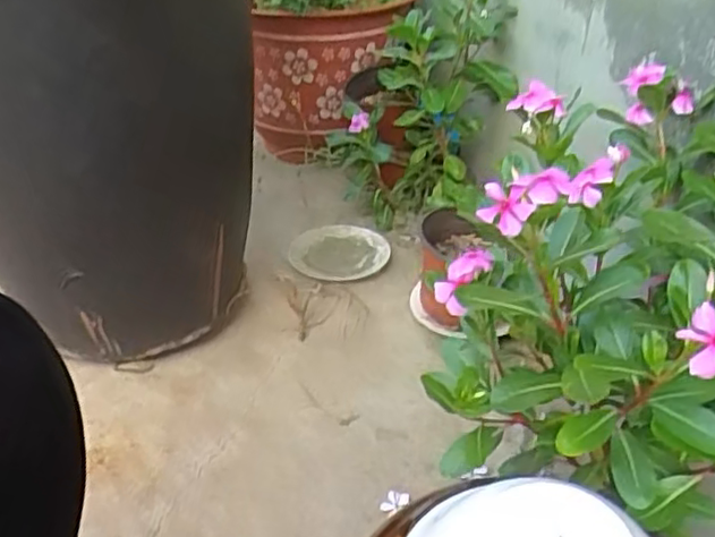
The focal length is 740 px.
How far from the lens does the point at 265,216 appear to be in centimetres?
126.0

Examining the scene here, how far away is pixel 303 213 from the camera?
4.162 feet

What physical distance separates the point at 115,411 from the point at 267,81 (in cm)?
67.1

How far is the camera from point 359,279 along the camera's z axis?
1089 millimetres

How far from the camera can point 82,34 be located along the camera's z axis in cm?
70.7

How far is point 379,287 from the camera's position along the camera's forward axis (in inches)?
42.42

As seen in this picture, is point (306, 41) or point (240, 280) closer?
point (240, 280)

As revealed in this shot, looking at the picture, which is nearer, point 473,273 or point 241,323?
point 473,273

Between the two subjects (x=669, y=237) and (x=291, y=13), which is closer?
(x=669, y=237)

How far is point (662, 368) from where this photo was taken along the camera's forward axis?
1.443 feet

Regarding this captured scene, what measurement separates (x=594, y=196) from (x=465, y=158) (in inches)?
24.48

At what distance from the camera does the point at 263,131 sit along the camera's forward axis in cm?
138.7

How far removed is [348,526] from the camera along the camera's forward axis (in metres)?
0.764

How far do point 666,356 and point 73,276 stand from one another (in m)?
0.658

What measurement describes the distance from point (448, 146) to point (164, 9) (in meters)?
0.502

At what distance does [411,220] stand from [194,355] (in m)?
0.418

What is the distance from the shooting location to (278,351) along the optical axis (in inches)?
38.54

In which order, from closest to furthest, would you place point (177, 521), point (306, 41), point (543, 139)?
point (543, 139)
point (177, 521)
point (306, 41)

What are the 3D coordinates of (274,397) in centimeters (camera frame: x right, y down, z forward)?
(-10.1, 15.7, 90.5)

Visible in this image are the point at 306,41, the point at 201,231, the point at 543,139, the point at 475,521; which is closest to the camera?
the point at 475,521

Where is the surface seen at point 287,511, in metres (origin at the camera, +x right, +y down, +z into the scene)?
(-0.074, 0.255, 0.781)

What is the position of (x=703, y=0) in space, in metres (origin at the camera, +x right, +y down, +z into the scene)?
(0.276, -0.215, 0.596)

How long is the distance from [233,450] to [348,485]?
0.456ft
